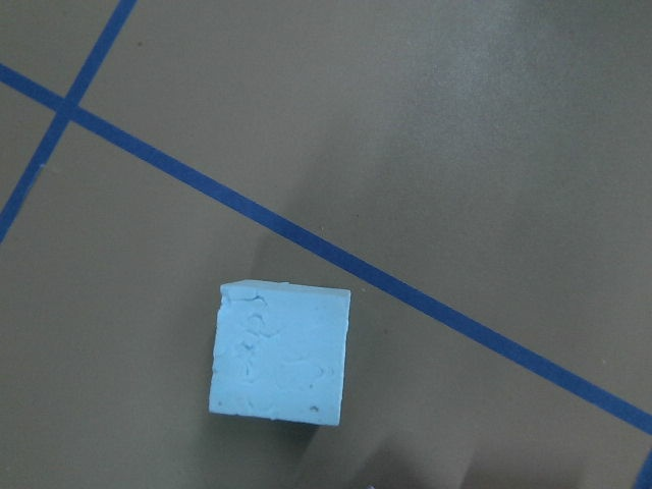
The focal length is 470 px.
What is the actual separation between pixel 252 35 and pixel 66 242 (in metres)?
0.148

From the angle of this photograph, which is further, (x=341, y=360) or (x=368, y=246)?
(x=368, y=246)

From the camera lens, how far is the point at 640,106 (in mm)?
238

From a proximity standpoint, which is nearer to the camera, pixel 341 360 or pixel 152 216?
pixel 341 360

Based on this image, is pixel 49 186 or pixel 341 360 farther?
pixel 49 186

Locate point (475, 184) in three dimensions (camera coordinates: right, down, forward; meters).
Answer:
(0.076, -0.030, 0.240)

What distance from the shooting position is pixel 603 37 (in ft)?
0.787

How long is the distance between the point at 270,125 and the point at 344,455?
0.570 ft

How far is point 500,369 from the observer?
23.5cm

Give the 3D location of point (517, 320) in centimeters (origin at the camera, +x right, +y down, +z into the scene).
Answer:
(9.6, 3.9, 23.6)

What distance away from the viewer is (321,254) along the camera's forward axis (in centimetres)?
24.2

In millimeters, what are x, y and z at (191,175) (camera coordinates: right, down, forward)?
(-71, -35, 247)

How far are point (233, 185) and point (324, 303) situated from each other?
3.47 inches

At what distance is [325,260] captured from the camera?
24.2cm

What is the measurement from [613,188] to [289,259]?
168mm

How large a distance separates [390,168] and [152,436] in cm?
18.5

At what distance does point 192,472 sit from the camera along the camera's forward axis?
24.1 cm

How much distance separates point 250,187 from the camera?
0.246 metres

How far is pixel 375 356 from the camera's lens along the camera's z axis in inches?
9.43

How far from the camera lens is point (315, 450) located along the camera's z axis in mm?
239

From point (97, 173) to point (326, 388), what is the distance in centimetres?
16.6
